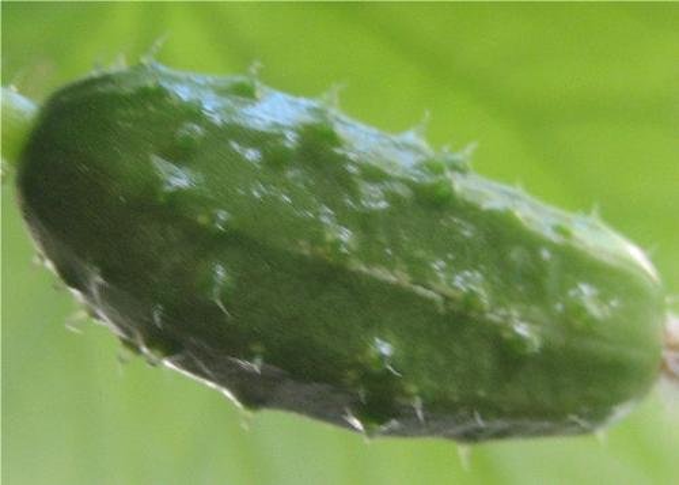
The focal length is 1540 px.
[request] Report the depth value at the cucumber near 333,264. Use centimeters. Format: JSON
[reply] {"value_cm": 17.5}
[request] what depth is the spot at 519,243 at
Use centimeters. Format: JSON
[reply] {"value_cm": 18.4}
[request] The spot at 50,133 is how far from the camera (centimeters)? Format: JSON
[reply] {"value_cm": 18.1}
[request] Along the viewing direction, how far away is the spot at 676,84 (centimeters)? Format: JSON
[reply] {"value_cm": 23.4}
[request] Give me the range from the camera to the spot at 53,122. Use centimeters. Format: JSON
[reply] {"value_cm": 18.1}
